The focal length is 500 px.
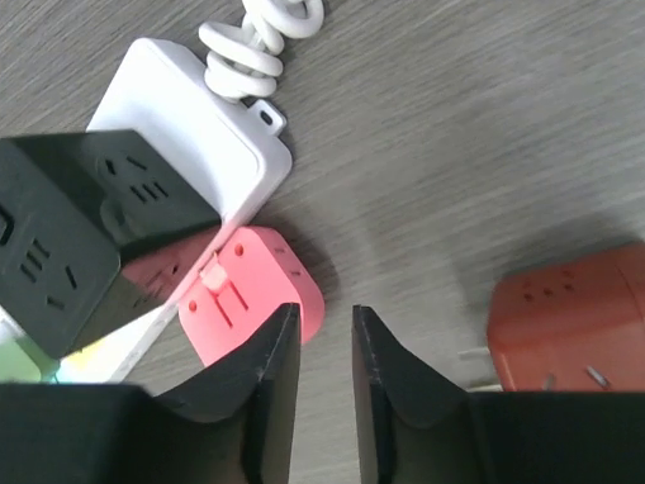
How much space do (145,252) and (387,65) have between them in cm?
11.7

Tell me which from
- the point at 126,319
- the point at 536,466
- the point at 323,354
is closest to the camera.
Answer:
the point at 536,466

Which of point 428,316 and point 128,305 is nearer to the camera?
point 128,305

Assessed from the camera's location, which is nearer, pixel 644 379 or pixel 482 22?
pixel 644 379

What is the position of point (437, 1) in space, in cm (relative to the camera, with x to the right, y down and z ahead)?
(4.3, -9.0, 18.6)

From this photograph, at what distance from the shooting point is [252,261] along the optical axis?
211 millimetres

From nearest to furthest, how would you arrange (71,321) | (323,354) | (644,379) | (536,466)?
(536,466) < (644,379) < (71,321) < (323,354)

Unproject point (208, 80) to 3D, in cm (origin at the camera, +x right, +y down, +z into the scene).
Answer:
(-4.6, -6.5, 20.3)

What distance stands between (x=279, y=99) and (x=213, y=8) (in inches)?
1.94

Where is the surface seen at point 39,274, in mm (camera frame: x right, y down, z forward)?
(-96, 11, 169)

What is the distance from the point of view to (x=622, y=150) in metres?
0.174

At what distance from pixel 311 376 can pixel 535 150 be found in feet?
0.476

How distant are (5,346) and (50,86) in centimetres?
14.2

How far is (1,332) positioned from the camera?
0.276 m

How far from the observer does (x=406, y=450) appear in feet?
0.147

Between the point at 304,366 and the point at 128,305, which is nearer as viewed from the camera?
the point at 128,305

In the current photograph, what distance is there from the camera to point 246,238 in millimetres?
213

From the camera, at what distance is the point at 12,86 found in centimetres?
27.4

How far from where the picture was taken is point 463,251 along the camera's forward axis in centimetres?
20.3

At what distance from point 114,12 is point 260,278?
147mm

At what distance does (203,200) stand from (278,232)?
1.58 inches

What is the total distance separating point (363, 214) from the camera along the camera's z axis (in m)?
0.216

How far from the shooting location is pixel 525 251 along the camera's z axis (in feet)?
0.636
